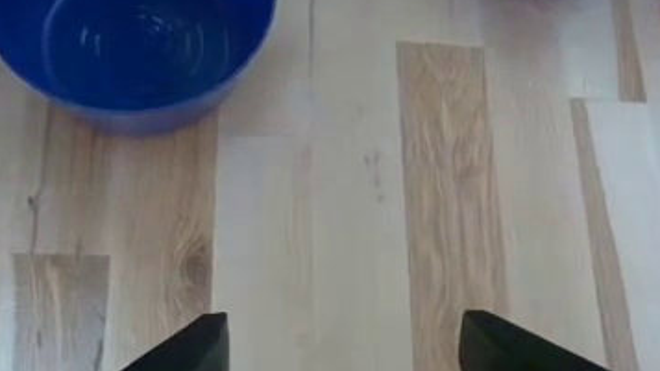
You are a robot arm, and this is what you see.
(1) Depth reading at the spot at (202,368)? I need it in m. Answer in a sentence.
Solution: From the viewpoint of this photo, the spot at (202,368) is 0.080 m away.
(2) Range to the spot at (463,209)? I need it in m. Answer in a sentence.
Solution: Measured from the camera, the spot at (463,209) is 0.289 m away.
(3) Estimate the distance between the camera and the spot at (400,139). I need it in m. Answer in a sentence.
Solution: The spot at (400,139) sits 0.297 m from the camera.
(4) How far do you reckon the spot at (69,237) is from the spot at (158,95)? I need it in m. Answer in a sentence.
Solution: A straight line from the spot at (69,237) to the spot at (158,95) would be 0.077 m long.
